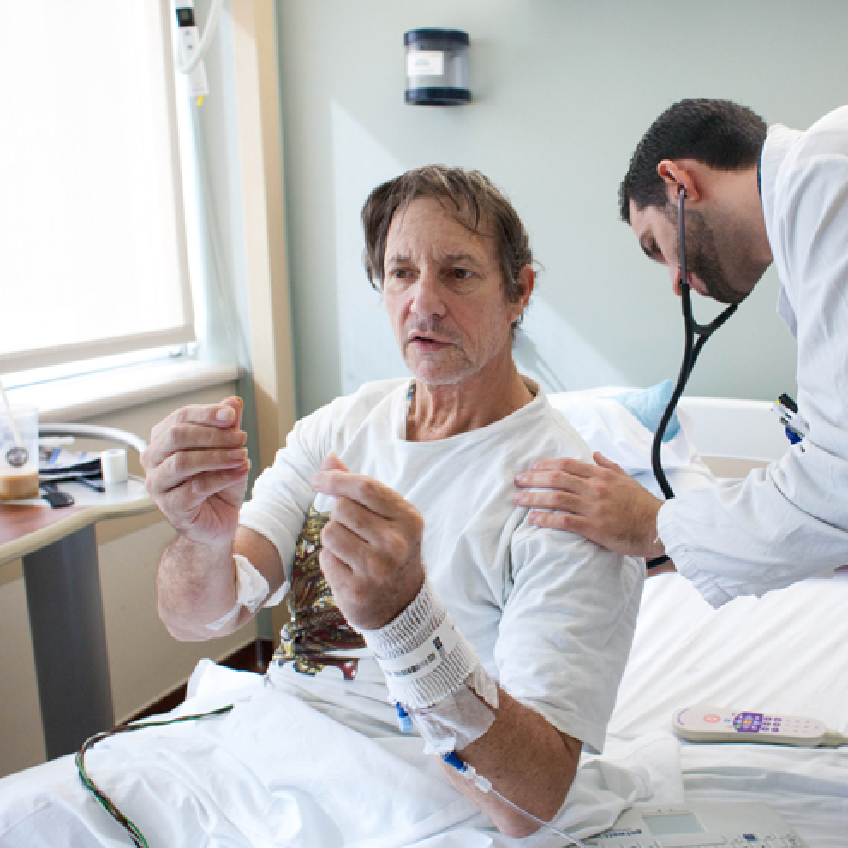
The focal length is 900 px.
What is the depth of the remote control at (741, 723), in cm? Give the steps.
Edges: (672, 723), (827, 729)
Physical span across the view ≈ 25.1 cm
Apparent span = √((827 - 672)² + (729 - 723)²) = 155 px
Distance from the camera = focal length × physical span / apparent span = 900 × 25.1 / 155 = 145.7 cm
